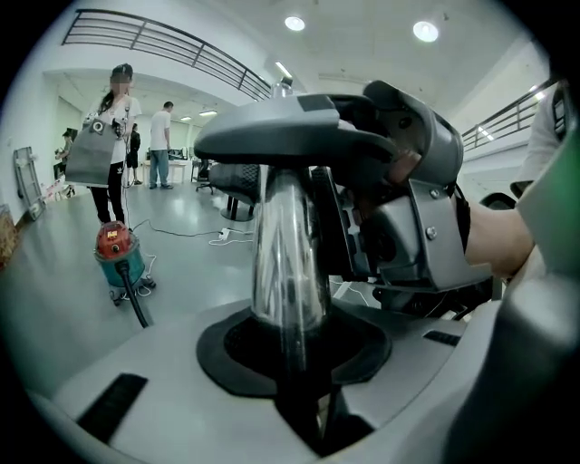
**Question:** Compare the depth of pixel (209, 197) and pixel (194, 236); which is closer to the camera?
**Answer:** Closer: pixel (194, 236)

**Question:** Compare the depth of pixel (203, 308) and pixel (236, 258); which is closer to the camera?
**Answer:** Closer: pixel (203, 308)

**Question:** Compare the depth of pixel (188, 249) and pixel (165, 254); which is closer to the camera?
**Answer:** Closer: pixel (165, 254)

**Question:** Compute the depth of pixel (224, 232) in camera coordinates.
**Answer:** I'd estimate 1.61 metres.

